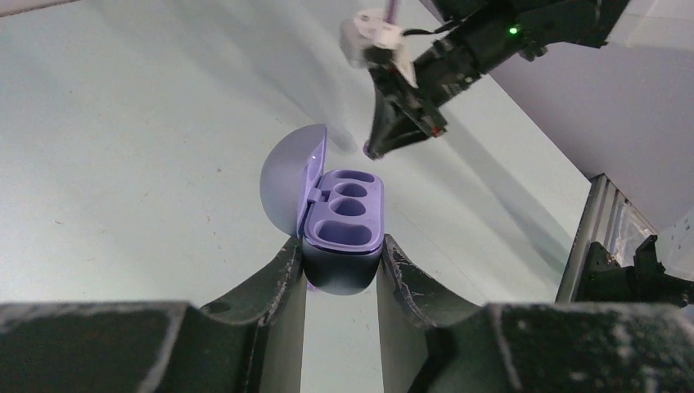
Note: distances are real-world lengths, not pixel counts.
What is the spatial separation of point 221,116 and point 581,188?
27.38 inches

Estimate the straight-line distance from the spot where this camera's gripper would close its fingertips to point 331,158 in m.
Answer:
0.32

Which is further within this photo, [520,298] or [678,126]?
[678,126]

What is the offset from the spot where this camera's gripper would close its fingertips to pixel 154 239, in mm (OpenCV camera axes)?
(-180, 21, 176)

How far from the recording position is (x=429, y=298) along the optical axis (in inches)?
3.19

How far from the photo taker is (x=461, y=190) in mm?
545

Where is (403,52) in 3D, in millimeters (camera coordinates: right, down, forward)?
(49, -130, 317)

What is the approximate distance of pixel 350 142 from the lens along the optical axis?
482mm

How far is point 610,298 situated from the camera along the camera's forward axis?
539 millimetres

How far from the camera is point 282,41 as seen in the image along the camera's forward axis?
50.5 cm

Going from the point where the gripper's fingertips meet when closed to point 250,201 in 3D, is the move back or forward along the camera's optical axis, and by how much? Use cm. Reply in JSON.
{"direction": "forward", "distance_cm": 23.4}

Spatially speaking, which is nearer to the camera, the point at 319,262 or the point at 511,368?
the point at 511,368

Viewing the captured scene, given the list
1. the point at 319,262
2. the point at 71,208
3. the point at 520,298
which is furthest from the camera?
the point at 520,298

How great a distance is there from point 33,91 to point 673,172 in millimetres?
1013

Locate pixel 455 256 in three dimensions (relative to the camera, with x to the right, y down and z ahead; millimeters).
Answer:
(145, 82, 484)

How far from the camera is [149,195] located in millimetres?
340

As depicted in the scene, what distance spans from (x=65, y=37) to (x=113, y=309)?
46.9 centimetres

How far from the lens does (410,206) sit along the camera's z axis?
484 millimetres

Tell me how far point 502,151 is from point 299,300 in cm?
63.6

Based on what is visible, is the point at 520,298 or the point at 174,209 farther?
the point at 520,298

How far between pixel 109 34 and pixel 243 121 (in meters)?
0.17

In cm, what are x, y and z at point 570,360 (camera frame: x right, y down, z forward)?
(1.9, 1.4, 3.0)

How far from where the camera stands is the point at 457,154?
57.7 centimetres

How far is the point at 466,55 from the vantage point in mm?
339

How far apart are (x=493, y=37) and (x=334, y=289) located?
1.067ft

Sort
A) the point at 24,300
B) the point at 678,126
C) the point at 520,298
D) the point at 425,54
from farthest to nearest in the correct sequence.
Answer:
the point at 678,126, the point at 520,298, the point at 425,54, the point at 24,300

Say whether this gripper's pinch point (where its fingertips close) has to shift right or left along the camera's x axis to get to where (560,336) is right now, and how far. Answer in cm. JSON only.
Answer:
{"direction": "right", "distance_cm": 2.1}
